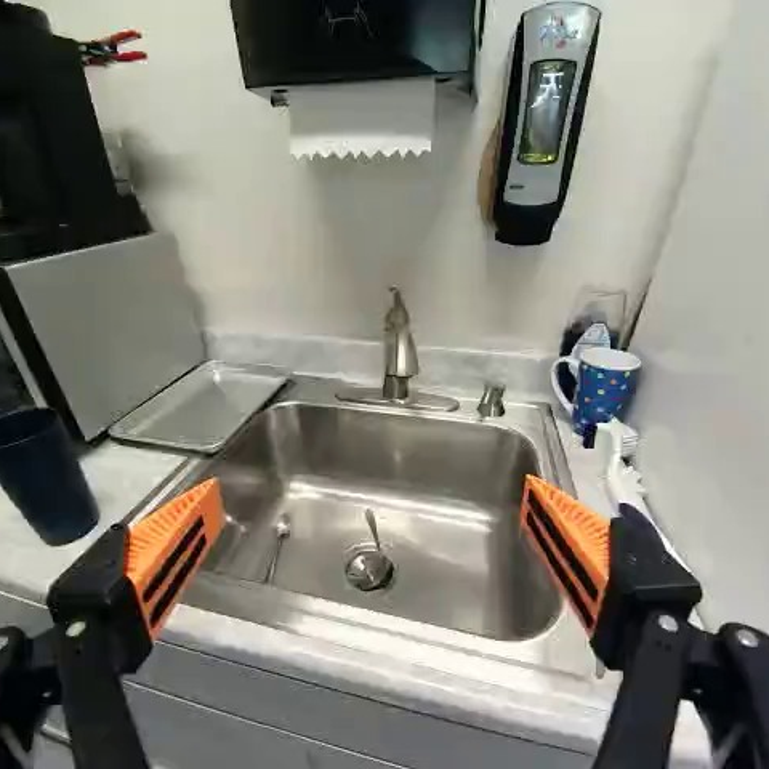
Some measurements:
Operator: Actual length of the dark cup at (37, 476), please. Reply in plain English.
Robot: Best guess, 18.3 centimetres.
Operator: I need to know which of the tray at (202, 404) and the dark cup at (37, 476) is farther from the camera. Reply in plain English.
Robot: The tray is the farther one.
Operator: What's the range from the camera to the sink at (489, 551)? Reply in plain English.
Robot: Somewhere near 71.3 centimetres.
